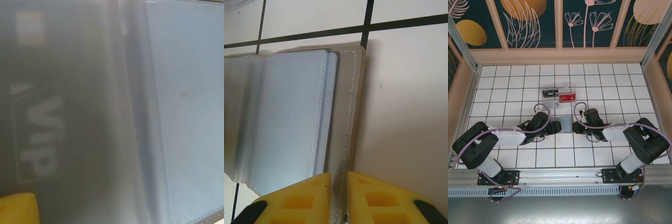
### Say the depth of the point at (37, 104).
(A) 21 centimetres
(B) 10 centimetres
B

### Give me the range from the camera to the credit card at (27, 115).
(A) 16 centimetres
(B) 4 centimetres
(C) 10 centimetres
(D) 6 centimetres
C

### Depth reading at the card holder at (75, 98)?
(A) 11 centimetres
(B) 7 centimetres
A

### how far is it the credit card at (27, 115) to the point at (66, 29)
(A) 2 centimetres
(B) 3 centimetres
B

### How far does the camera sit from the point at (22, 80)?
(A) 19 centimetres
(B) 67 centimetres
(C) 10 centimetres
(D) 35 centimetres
C

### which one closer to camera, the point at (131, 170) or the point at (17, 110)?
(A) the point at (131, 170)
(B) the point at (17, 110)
B

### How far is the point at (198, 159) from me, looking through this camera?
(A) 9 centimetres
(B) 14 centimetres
B

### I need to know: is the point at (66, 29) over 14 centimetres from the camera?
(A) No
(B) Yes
A

